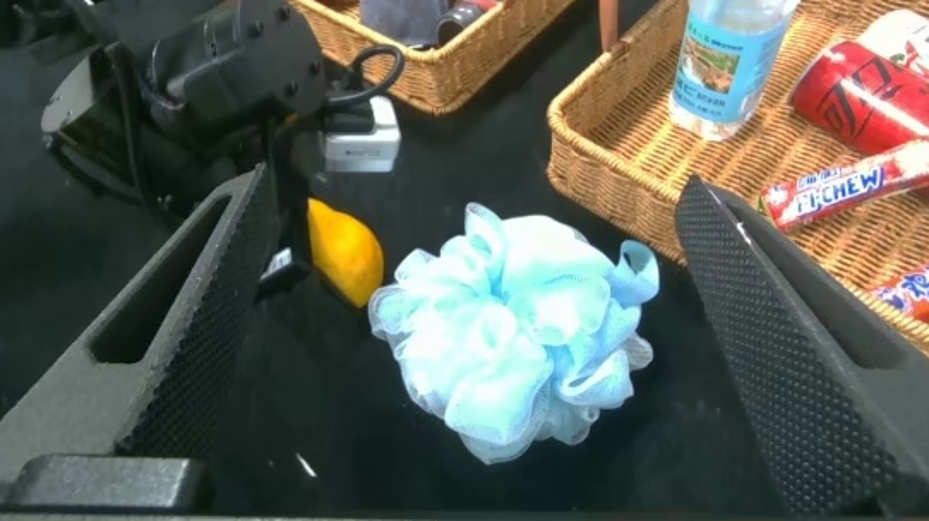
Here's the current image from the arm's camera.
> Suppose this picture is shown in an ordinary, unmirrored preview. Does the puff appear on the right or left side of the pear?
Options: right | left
right
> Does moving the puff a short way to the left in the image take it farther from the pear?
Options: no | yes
no
